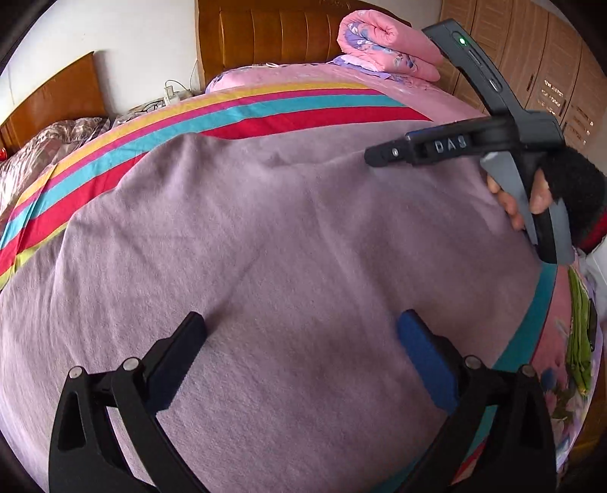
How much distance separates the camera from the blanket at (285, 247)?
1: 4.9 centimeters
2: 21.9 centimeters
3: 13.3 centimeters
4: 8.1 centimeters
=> 3: 13.3 centimeters
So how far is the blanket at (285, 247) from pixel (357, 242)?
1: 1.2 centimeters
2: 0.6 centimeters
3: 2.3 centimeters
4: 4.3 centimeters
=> 4: 4.3 centimeters
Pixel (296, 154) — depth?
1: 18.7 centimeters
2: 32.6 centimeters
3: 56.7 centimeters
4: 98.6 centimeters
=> 1: 18.7 centimeters
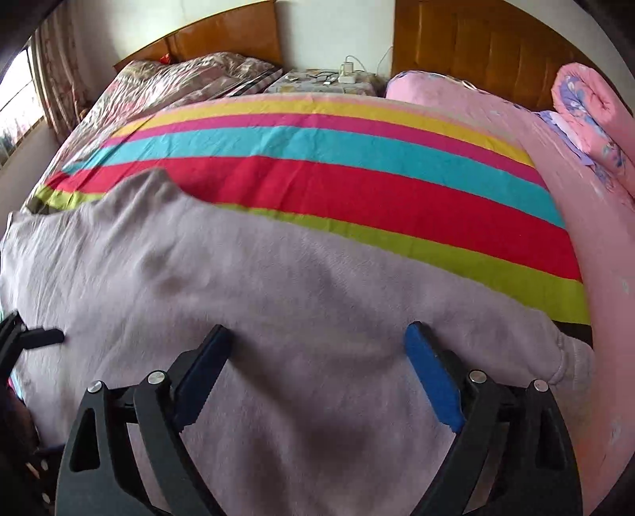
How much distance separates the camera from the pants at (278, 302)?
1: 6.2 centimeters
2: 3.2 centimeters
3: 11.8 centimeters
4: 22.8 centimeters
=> 3: 11.8 centimeters
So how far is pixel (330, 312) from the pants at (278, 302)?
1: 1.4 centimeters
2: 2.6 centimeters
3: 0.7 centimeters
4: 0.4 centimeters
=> 2: 2.6 centimeters
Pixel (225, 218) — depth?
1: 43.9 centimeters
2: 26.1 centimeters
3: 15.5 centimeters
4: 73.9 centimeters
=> 3: 15.5 centimeters
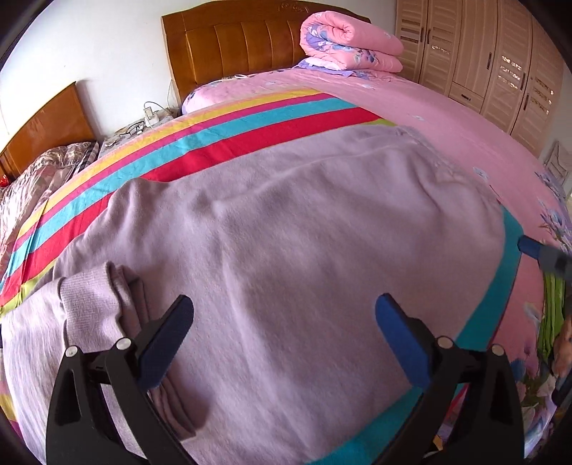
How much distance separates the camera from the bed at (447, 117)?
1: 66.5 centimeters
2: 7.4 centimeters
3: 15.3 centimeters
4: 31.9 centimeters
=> 1: 66.5 centimeters
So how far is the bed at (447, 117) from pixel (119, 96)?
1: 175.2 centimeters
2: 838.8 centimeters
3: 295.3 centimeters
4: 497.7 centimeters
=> 1: 175.2 centimeters
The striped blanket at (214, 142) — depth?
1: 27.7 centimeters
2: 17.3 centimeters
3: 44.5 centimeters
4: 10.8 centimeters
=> 1: 27.7 centimeters
